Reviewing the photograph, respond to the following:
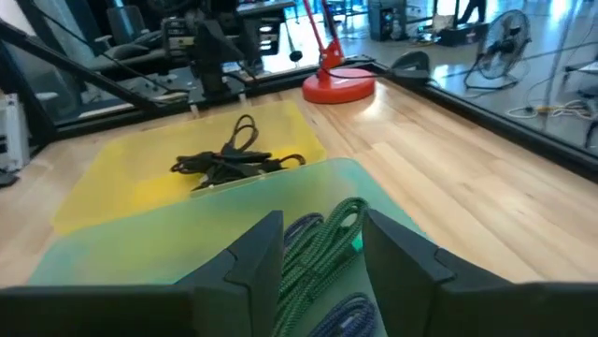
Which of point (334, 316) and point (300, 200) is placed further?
point (300, 200)

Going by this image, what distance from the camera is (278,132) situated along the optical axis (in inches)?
17.41

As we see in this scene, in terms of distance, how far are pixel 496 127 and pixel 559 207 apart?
0.503 ft

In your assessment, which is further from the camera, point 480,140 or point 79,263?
point 480,140

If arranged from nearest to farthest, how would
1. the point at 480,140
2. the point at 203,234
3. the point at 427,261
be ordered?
the point at 427,261
the point at 203,234
the point at 480,140

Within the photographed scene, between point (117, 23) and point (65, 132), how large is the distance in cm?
346.3

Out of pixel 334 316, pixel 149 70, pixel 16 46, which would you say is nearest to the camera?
pixel 334 316

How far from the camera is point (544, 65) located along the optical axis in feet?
9.475

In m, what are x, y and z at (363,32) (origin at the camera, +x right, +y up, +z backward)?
(1.162, 2.382, -5.225)

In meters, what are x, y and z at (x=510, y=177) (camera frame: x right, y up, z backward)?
(0.229, -0.008, -0.323)

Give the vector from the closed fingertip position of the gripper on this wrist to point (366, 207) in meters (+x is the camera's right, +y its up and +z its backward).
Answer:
(0.048, -0.012, -0.144)

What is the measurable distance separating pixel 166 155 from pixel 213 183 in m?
0.105

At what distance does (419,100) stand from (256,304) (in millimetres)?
540

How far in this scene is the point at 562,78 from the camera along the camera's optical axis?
8.426 feet

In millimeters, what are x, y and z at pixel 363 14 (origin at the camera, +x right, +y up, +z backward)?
(1124, 2637, -5118)

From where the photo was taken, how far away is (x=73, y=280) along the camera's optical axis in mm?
242

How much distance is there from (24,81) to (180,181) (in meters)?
0.439

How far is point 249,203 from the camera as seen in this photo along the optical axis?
26.9cm

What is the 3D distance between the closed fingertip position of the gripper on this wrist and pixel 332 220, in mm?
140

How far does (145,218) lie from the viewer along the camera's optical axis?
252 millimetres

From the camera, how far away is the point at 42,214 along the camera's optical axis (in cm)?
39.6

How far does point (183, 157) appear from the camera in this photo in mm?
408

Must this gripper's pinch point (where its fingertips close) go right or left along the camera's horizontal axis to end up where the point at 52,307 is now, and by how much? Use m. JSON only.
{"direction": "left", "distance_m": 0.039}

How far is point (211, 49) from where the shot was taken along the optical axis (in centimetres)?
43.4

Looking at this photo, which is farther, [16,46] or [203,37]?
[16,46]

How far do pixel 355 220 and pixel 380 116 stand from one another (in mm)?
294

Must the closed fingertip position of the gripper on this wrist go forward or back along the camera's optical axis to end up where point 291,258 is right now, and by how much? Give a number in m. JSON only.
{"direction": "forward", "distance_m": 0.120}
